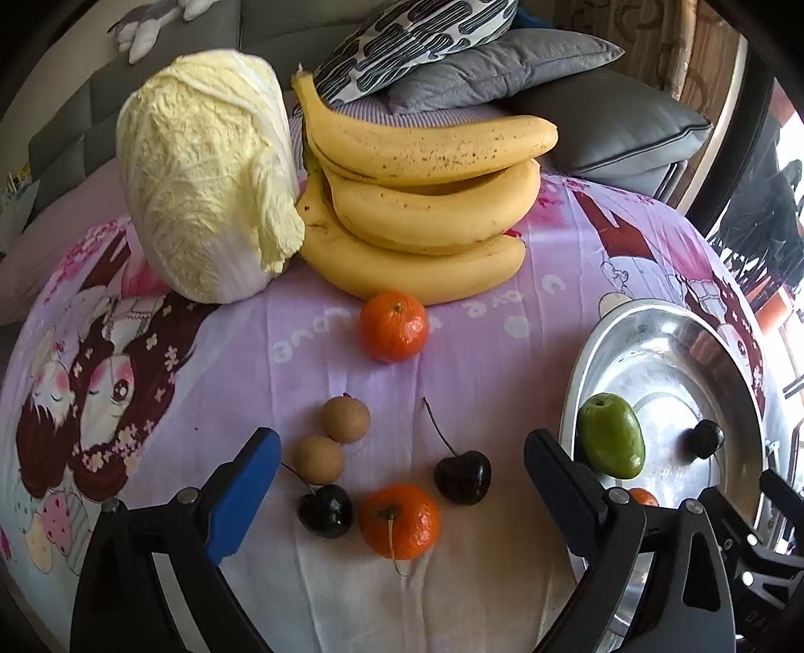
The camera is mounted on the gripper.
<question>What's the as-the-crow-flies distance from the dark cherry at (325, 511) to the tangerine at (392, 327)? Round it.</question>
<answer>Around 10cm.</answer>
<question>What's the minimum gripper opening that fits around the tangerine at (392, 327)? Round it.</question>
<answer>Roughly 4cm.</answer>
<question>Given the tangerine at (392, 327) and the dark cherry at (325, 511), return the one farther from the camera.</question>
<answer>Probably the tangerine.</answer>
